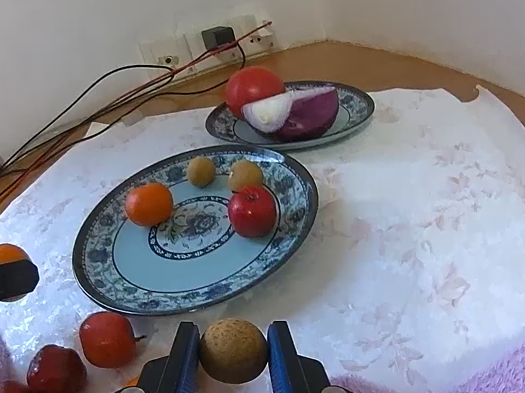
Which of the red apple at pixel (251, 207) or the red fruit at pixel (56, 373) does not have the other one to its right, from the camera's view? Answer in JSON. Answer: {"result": "the red apple"}
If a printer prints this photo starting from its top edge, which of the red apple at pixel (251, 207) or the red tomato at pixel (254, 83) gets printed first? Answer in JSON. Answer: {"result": "the red tomato"}
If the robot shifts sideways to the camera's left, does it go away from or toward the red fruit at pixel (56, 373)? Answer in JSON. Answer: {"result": "toward"}
